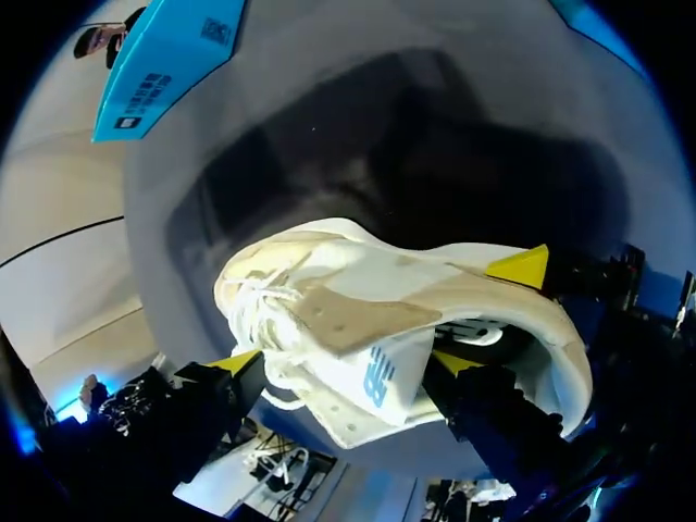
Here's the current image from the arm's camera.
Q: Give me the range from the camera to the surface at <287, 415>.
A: 0.317 metres
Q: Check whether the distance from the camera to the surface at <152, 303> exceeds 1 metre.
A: No
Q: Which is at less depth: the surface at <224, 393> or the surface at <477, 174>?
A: The surface at <224, 393>
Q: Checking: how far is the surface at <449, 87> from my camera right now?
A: 0.122 metres
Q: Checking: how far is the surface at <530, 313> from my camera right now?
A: 0.075 metres
